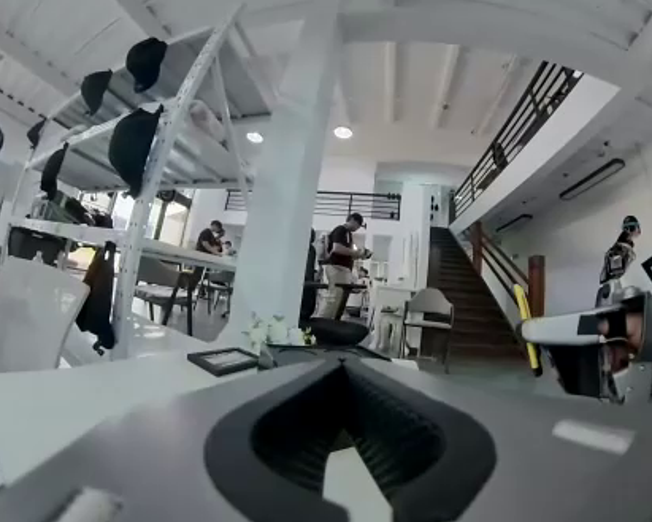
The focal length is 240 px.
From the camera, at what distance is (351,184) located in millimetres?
6823

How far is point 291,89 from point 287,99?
6.5 centimetres

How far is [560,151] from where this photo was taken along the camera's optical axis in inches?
70.70

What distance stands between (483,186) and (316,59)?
5.122 metres

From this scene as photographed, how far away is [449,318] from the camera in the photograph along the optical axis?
2.209m

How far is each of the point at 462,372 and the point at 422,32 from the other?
2915mm

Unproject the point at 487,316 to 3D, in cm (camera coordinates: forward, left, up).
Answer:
(321.3, -248.5, -90.1)

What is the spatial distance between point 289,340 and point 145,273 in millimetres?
1279

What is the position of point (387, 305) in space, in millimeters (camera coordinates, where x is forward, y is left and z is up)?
(2852, -751, -552)

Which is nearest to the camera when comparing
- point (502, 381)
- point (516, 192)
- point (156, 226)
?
point (502, 381)

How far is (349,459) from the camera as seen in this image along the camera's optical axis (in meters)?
0.262

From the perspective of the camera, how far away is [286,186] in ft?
3.101

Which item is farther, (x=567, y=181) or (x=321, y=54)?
(x=567, y=181)

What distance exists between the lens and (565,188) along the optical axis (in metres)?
2.753

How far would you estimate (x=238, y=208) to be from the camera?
19.905 ft

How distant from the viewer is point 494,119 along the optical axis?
17.409 ft

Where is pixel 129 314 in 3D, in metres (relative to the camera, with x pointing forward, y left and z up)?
(0.532, 0.512, -0.146)

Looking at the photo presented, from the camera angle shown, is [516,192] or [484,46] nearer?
[484,46]

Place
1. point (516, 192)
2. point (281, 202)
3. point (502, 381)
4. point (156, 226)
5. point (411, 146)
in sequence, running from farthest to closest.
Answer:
point (411, 146), point (156, 226), point (516, 192), point (502, 381), point (281, 202)

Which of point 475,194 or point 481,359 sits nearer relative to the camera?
point 481,359

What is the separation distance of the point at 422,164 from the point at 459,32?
19.879ft

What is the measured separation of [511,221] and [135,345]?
599.2 centimetres

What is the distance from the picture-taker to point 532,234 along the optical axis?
3.937 metres
